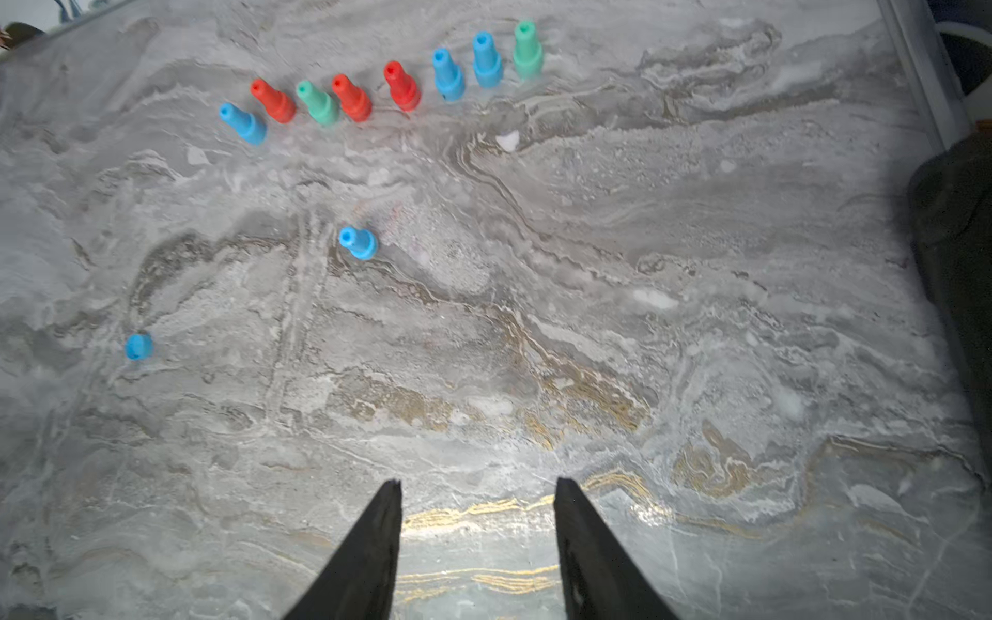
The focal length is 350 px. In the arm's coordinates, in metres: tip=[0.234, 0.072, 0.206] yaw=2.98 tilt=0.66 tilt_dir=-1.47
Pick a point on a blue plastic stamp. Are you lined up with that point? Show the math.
Blue plastic stamp: pixel (359, 242)
Going straight down, the gripper lands at: (530, 411)
Offset right in the picture ≈ -0.145 m
Offset up in the picture ≈ 0.133 m
Picture right, in the arm's axes = (cos(yaw), sin(yaw)) = (cos(2.98), sin(2.98)) = (-0.987, 0.161)
Picture up, in the arm's axes = (-sin(yaw), cos(yaw)) = (-0.161, -0.987)
Move = offset right * picture right + offset up * picture up = -0.145 * (-0.987, 0.161) + 0.133 * (-0.161, -0.987) = (0.122, -0.155) m
Target = tip + move = (0.234, 0.072) + (0.122, -0.155) = (0.356, -0.083) m
Distance to move = sqrt(0.122^2 + (-0.155)^2) = 0.197 m
Lined up (within 0.02 m)? 0.197 >= 0.02, so no
